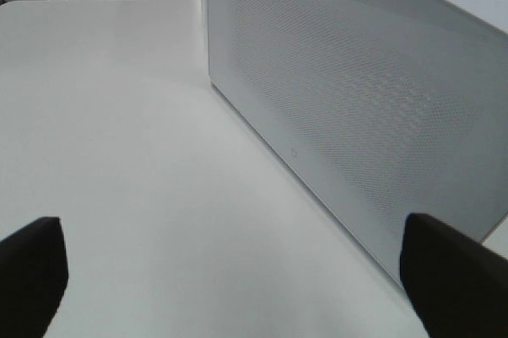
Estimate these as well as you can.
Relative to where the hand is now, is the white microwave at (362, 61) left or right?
I'd say right.
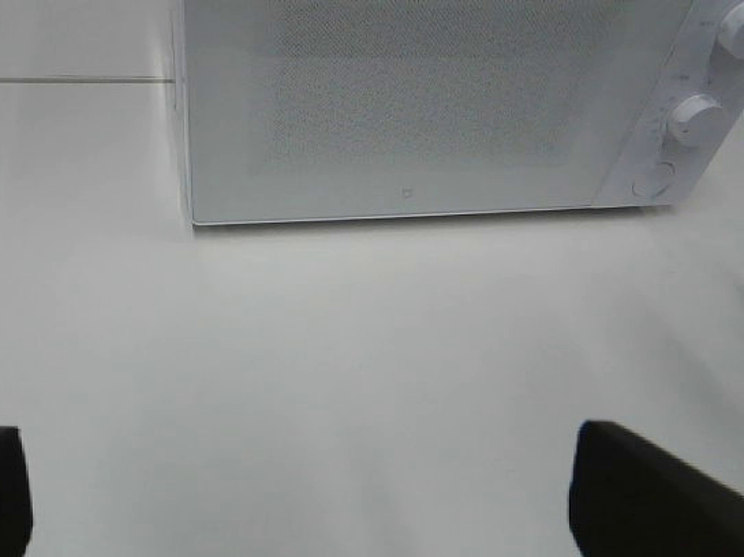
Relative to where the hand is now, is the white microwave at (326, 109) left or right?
I'd say right.
